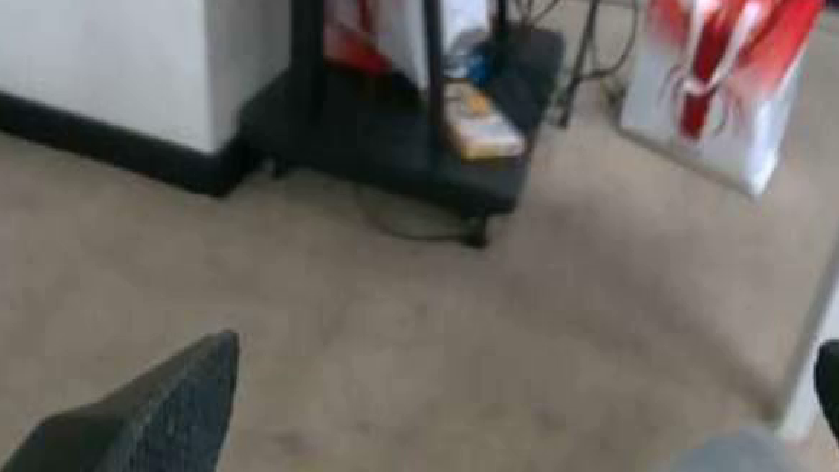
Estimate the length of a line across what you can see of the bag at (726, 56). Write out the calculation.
Real span ≈ 27.5 cm
Endpoints: (642, 32), (796, 76)
Span in the image = √((796 − 642)² + (76 − 32)²) = 160 px
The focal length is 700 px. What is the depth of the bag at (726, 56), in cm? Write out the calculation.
Depth = focal length × real span ÷ span in the image = 700 × 27.5 ÷ 160 = 120.3 cm
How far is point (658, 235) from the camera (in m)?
1.125
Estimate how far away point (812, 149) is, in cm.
149.5
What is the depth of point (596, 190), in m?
1.195
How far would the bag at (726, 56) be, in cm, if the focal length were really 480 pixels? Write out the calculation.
Depth = focal length × real span ÷ span in the image = 480 × 27.5 ÷ 160 = 82.5 cm
